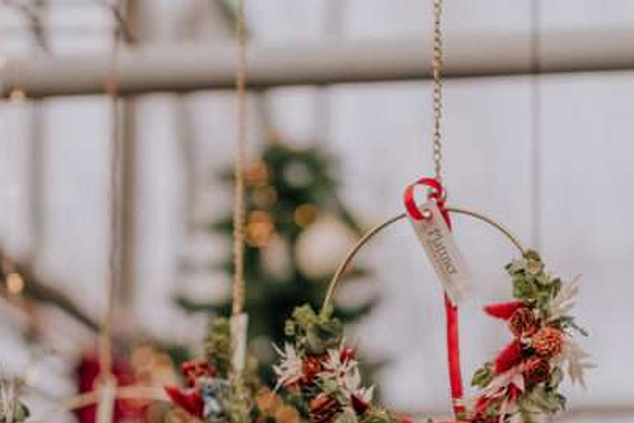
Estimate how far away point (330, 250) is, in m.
5.193
